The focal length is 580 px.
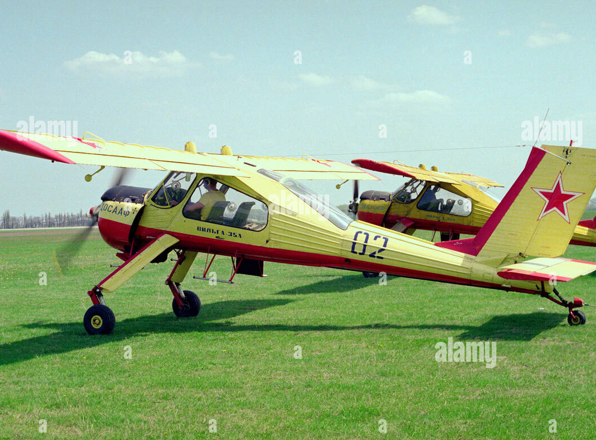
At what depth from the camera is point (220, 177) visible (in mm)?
11906

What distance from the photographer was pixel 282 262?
11618 mm

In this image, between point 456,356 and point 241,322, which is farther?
point 241,322

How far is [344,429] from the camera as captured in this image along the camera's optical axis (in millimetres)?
5997

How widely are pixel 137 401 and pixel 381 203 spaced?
47.4 feet

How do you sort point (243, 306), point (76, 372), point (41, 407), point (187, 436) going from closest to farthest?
point (187, 436) → point (41, 407) → point (76, 372) → point (243, 306)

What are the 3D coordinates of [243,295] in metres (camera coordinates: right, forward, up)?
(-1.47, 15.69, -2.06)

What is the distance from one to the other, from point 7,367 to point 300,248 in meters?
5.44

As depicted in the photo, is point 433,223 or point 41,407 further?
point 433,223

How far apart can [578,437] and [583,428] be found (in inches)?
10.1

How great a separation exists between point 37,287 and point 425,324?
12748 mm

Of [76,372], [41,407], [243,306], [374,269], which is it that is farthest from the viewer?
[243,306]

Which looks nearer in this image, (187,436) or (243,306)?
(187,436)

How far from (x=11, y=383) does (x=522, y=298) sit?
1072 centimetres

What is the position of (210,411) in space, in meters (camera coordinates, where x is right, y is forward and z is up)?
(-1.02, 6.69, -2.23)

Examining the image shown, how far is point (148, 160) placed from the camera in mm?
10826

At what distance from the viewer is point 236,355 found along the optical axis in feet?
30.5

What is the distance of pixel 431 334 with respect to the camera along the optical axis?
1004 centimetres

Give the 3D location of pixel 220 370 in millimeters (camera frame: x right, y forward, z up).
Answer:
(-1139, 8456, -2216)

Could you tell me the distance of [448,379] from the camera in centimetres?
754

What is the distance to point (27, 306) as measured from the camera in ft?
47.5

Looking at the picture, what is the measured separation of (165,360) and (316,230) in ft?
12.6

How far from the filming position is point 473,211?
18.9m
